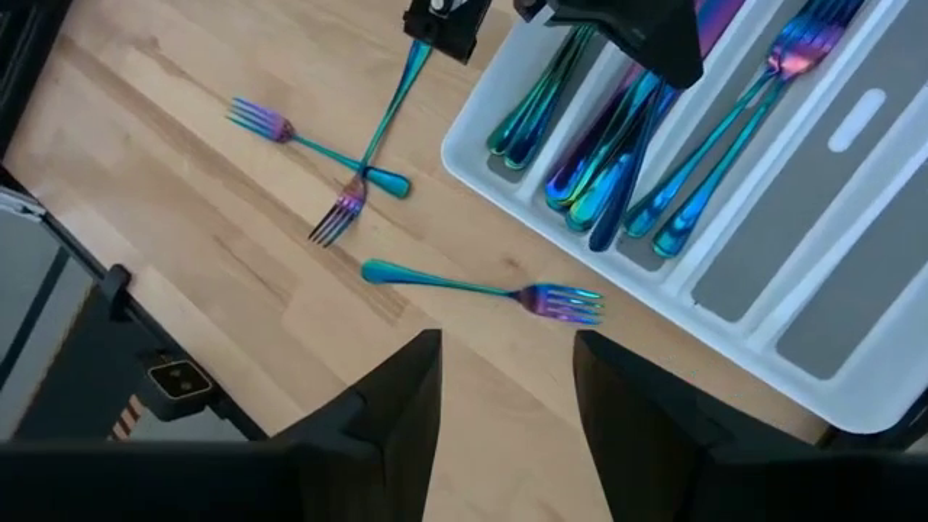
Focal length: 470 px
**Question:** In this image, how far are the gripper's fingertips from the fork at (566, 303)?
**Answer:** The fork at (566, 303) sits 24.4 centimeters from the gripper's fingertips.

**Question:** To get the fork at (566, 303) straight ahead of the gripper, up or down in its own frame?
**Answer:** For pointing at the fork at (566, 303), the required vertical shift in the gripper's own frame is down.

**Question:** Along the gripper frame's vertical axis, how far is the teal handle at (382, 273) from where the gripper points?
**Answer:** For the arm to point straight at the teal handle at (382, 273), its up/down shift in the end effector's frame is 9.2 centimeters down.

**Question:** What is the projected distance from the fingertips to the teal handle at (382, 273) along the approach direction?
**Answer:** For the fingertips to be even with the teal handle at (382, 273), the arm must advance 27.5 centimeters.

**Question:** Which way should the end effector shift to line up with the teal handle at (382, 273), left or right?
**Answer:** The teal handle at (382, 273) lies to the gripper's left.

